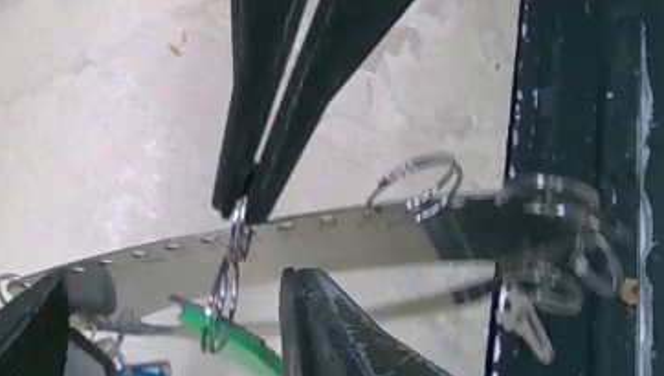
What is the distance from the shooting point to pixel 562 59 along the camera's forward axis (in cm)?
44.0

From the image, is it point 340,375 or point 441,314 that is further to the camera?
point 441,314

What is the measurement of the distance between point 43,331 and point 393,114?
339 millimetres

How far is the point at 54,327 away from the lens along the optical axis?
12.4cm

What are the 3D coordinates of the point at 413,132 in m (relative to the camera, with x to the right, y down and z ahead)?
(0.042, -0.030, 0.433)

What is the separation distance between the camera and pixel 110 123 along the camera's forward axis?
45.3 centimetres

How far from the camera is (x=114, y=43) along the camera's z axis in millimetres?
479

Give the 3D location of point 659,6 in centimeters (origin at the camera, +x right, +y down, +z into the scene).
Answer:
(17.4, -9.8, 44.6)

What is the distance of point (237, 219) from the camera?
0.164m

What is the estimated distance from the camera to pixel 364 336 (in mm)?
113

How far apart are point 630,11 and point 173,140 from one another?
0.855ft

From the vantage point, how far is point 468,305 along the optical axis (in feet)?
1.284

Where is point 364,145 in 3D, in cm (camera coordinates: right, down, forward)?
(1.6, -2.3, 43.3)

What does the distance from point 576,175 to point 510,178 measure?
0.031 metres

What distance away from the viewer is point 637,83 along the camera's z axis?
1.404ft

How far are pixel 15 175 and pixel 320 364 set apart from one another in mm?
374

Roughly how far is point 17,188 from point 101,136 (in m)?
0.057

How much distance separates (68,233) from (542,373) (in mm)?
251

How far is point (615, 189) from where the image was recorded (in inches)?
15.89
